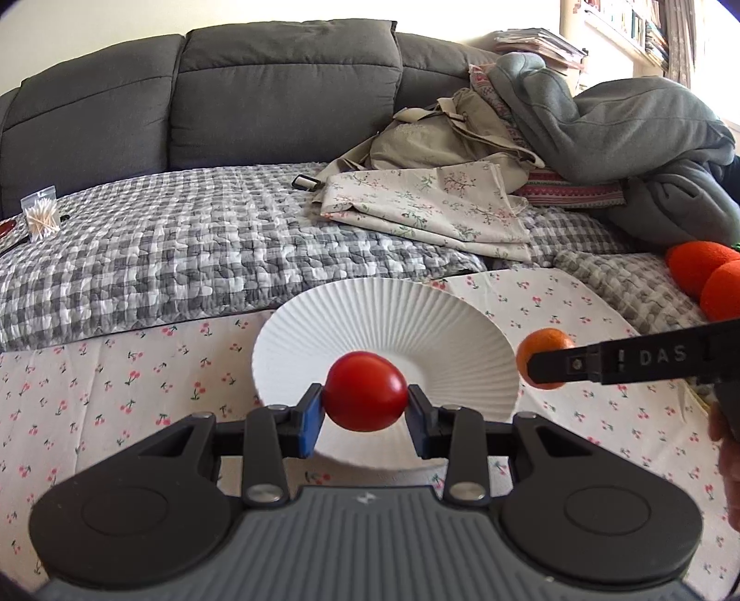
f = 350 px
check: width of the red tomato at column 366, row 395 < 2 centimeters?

No.

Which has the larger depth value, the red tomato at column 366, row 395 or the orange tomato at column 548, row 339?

The orange tomato, it's more distant.

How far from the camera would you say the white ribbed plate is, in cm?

About 30.8 centimeters from the camera.

